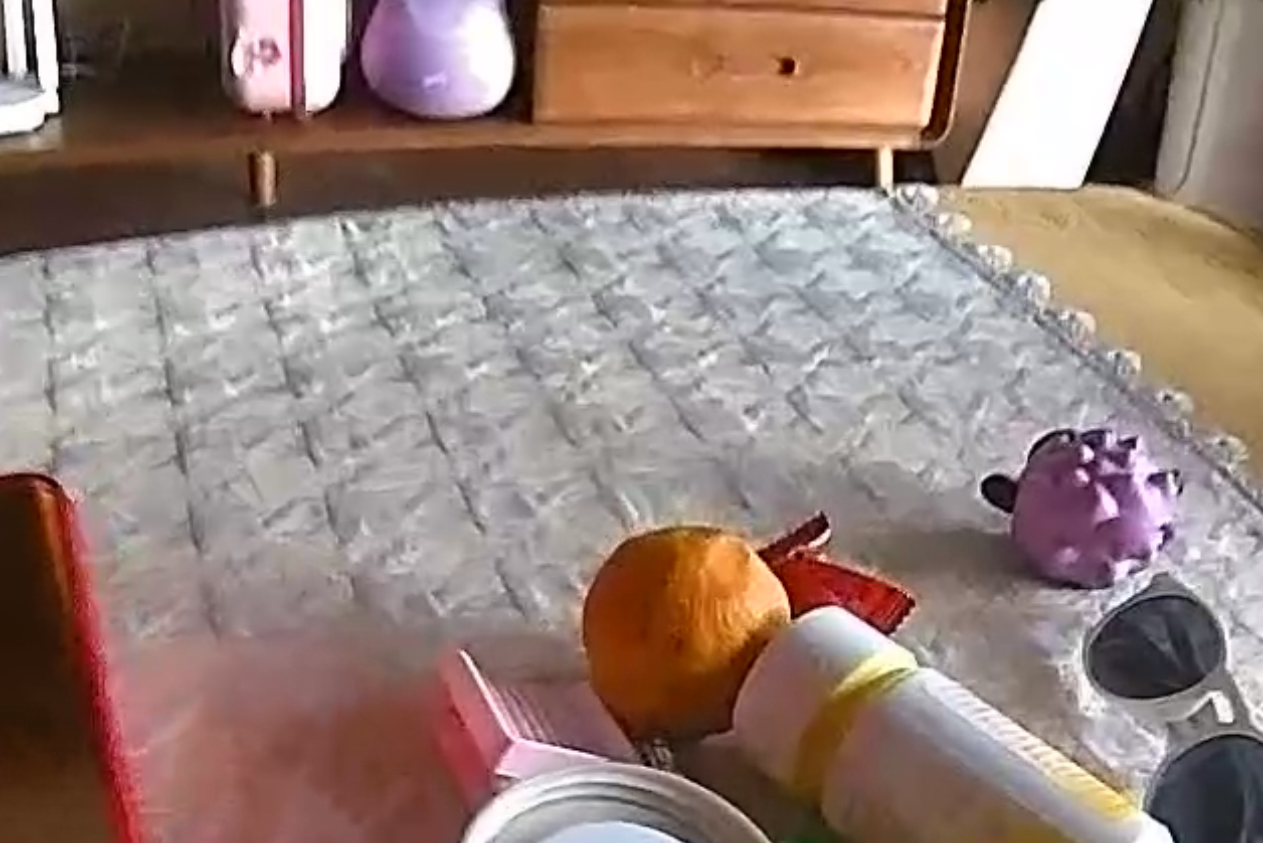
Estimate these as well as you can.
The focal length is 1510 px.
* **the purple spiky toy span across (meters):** 0.05
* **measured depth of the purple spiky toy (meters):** 0.44
